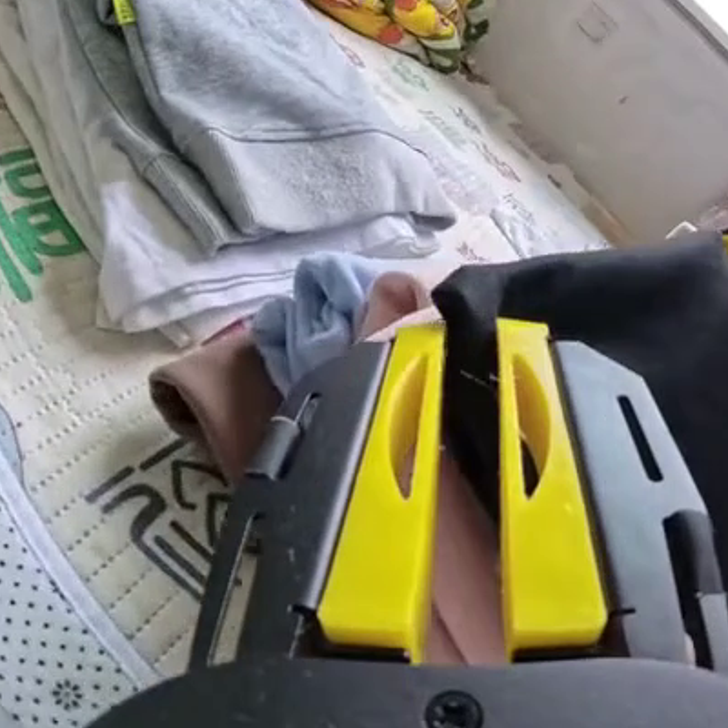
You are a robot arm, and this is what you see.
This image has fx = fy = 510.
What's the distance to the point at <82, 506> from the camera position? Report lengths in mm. 203
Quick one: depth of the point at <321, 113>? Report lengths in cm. 33.7
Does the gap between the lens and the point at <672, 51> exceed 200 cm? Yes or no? No.
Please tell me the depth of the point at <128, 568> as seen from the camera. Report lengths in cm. 20.0
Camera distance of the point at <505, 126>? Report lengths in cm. 112.4
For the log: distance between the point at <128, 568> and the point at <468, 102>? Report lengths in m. 1.137
